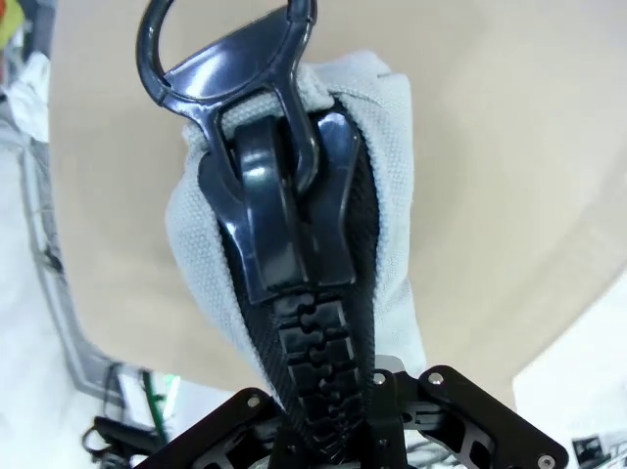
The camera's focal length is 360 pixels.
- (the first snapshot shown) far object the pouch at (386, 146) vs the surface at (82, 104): the surface at (82, 104)
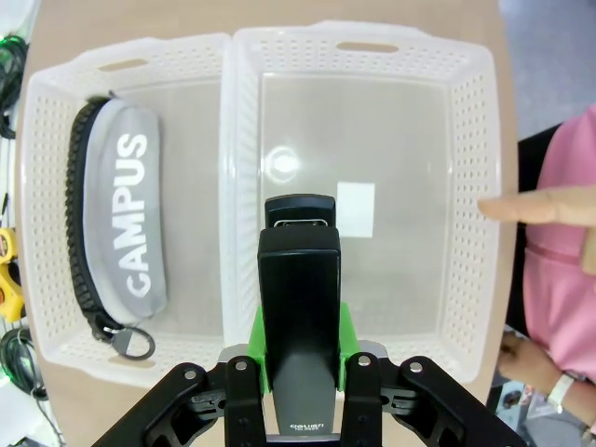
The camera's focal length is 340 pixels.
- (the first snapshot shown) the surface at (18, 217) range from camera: 123.4 cm
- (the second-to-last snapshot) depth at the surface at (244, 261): 6.9 cm
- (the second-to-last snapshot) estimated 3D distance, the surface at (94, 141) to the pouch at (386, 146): 17.3 cm
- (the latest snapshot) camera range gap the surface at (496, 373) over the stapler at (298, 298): 76.6 cm
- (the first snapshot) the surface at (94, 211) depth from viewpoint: 20.0 cm
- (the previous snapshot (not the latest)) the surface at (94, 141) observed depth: 16.9 cm
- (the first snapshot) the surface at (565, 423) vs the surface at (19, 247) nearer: the surface at (565, 423)
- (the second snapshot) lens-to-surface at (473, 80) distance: 24.9 cm
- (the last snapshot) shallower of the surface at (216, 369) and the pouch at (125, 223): the surface at (216, 369)
